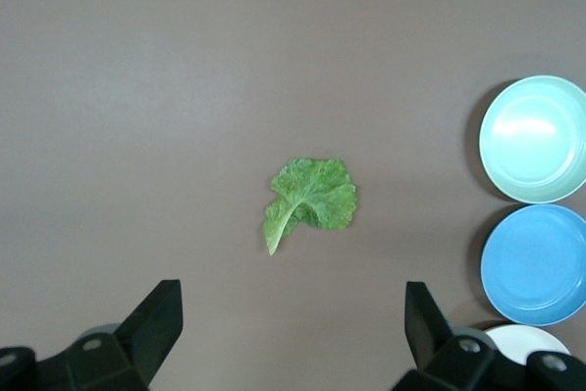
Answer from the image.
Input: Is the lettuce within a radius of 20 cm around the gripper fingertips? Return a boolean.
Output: false
